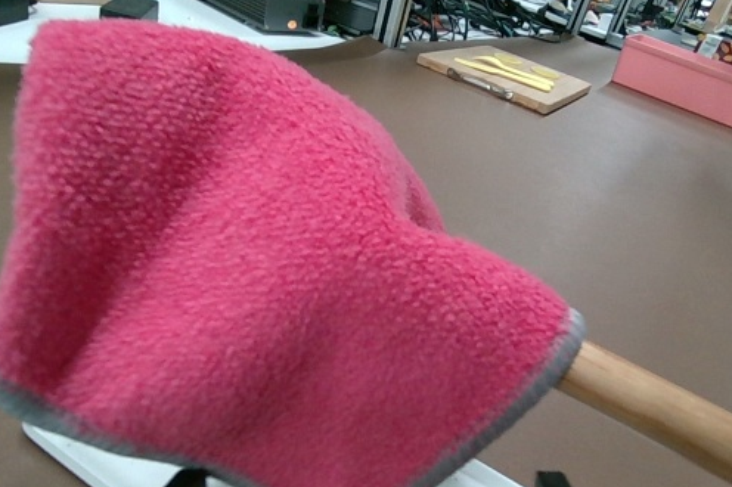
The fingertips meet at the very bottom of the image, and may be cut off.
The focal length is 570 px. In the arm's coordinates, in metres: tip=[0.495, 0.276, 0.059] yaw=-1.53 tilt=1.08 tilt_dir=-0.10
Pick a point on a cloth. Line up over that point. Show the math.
Cloth: pixel (251, 282)
Where the gripper would land: (373, 483)
Offset right in the picture ≈ -0.040 m
Offset up in the picture ≈ 0.001 m
Picture right, in the arm's axes = (cos(yaw), sin(yaw)) = (cos(-1.53), sin(-1.53)) = (0.041, -0.999)
Picture up, in the arm's axes = (-sin(yaw), cos(yaw)) = (0.999, 0.041)
Move = offset right × picture right + offset up × picture up = -0.040 × (0.041, -0.999) + 0.001 × (0.999, 0.041) = (-0.001, 0.040) m
Goal = tip + move = (0.495, 0.276) + (-0.001, 0.040) = (0.494, 0.316) m
Length of the move = √((-0.001)² + 0.040²) = 0.040 m
Lined up before the move (within 0.02 m)? 0.040 ≥ 0.02, so no
